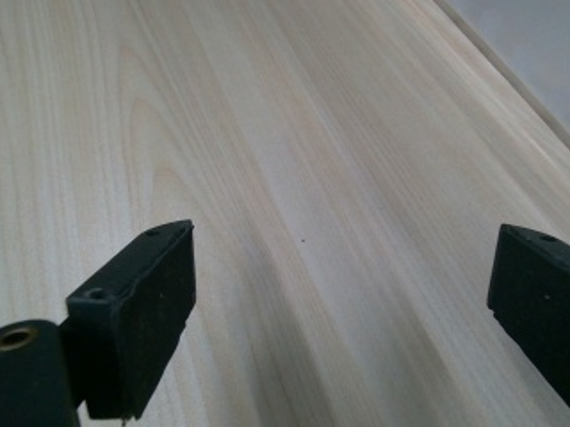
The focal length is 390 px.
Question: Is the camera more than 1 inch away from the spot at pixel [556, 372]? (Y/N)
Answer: Y.

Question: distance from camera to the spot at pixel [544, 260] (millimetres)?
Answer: 71 millimetres.

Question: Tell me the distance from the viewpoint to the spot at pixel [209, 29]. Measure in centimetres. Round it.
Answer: 20 centimetres.

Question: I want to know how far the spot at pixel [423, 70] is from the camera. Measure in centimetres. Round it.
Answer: 18 centimetres.

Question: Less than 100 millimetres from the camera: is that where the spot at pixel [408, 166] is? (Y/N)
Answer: N.

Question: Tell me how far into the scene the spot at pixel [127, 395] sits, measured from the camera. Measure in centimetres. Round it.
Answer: 7 centimetres.

